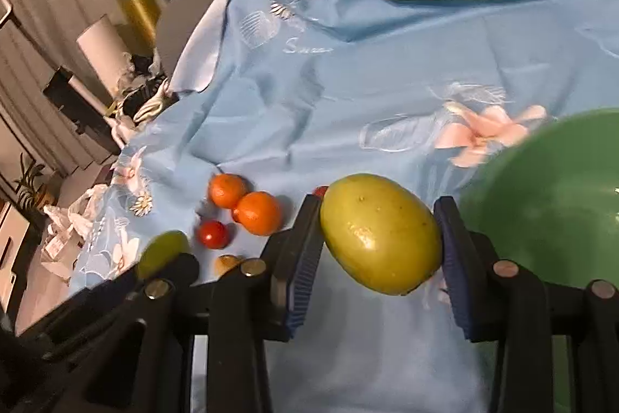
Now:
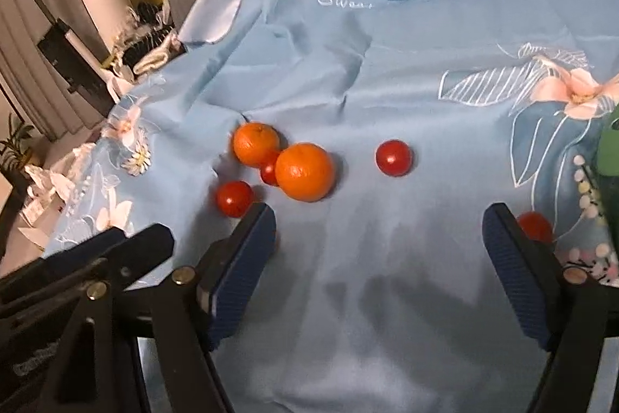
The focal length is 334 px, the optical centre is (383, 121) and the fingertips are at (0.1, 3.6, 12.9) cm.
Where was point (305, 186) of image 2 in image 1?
[259, 226]
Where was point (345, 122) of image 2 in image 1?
[293, 170]
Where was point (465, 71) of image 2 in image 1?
[385, 121]
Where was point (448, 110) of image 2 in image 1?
[372, 157]
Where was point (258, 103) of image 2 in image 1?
[229, 155]
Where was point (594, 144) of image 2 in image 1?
[478, 189]
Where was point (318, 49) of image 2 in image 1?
[276, 103]
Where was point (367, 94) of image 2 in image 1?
[306, 148]
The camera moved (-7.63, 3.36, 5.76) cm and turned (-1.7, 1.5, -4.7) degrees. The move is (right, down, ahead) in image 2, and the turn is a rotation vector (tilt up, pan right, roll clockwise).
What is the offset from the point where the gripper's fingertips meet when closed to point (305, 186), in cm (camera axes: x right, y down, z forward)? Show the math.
In image 1: (259, 226)
Lens distortion: too large to triangulate
Depth ≈ 23.0 cm
Right of the camera ≈ -5.6 cm
Down from the camera ≈ 4.7 cm
From the fingertips = (right, down, depth) − fingertips = (-5.6, 4.7, 23.0) − (0.1, 3.6, 12.9) = (-5.7, 1.1, 10.1) cm
Would closing now pinch that exact spot? no
